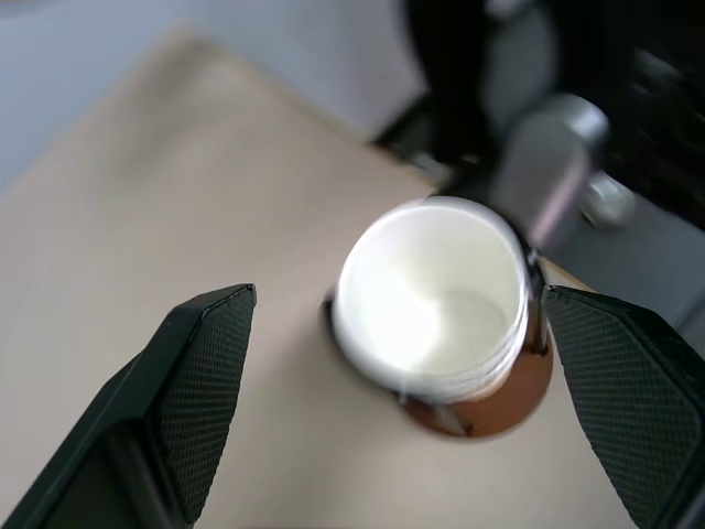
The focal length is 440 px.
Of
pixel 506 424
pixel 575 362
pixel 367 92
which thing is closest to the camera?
pixel 575 362

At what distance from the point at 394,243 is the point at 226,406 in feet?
0.449

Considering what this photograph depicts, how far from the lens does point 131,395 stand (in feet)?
0.198

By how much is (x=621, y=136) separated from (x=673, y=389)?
1.198 feet

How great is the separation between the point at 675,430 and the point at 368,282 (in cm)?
15.3

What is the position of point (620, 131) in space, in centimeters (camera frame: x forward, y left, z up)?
(35.6, -22.2, 11.2)

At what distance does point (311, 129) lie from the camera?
376mm

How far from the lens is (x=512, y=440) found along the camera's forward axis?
23.5 centimetres

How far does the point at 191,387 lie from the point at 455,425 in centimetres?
21.2

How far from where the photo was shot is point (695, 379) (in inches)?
2.43

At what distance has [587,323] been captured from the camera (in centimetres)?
8.5

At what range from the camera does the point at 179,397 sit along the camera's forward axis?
6.4 cm

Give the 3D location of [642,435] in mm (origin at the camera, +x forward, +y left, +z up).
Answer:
(68, -46, -27)

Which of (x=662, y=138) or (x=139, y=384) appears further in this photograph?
(x=662, y=138)

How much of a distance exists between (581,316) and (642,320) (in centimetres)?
1.4

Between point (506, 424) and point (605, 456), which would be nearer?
point (605, 456)

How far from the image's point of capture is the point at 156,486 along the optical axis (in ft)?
0.201

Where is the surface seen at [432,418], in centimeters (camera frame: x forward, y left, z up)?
(25.5, -4.7, -9.0)

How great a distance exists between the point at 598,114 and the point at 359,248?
0.308m

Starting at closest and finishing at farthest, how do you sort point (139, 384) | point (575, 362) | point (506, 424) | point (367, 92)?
1. point (139, 384)
2. point (575, 362)
3. point (506, 424)
4. point (367, 92)

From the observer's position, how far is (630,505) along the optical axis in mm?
71

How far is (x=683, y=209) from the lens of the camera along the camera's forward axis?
36.2cm
